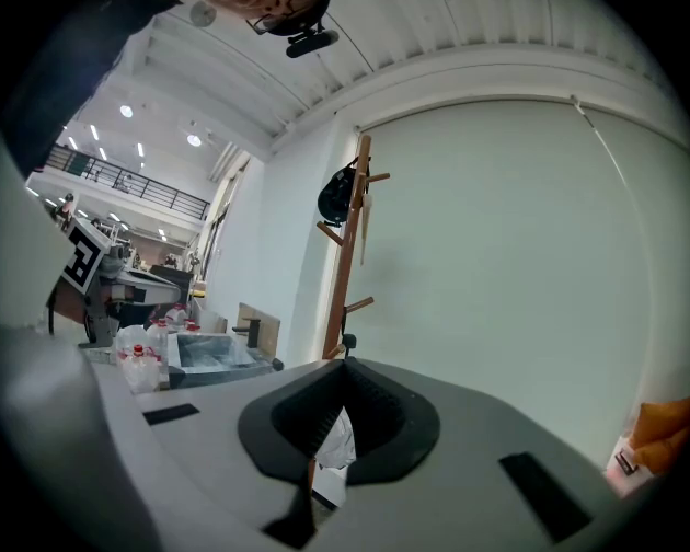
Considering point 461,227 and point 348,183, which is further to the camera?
point 461,227

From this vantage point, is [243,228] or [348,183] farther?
[243,228]

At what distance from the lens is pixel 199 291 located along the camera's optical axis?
2.279 meters

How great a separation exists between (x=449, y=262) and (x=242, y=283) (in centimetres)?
147.3

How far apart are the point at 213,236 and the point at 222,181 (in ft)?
8.106

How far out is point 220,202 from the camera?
16.119ft

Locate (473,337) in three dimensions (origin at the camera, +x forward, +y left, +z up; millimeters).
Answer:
(520, -491, -237)

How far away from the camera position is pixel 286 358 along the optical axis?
768 millimetres

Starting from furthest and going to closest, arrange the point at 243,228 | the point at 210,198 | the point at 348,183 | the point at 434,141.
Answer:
the point at 210,198, the point at 243,228, the point at 434,141, the point at 348,183

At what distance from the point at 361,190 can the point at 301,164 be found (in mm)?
1047

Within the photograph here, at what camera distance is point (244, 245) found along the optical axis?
1.455m

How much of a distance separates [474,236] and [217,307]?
2376 millimetres

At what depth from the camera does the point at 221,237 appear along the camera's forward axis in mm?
2260

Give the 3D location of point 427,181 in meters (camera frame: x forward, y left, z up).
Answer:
(0.751, -0.435, 0.499)

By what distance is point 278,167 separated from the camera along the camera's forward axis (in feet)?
4.827

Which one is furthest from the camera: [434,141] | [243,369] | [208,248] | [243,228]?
[208,248]

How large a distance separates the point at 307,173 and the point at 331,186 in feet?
2.448

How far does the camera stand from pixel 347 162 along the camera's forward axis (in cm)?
110.4

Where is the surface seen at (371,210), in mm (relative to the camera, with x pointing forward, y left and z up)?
(915, -155, 377)

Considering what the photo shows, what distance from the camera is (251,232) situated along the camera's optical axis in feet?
4.655

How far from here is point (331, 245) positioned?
1.009 metres

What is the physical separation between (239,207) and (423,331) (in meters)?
2.578

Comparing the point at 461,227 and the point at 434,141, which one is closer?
the point at 461,227
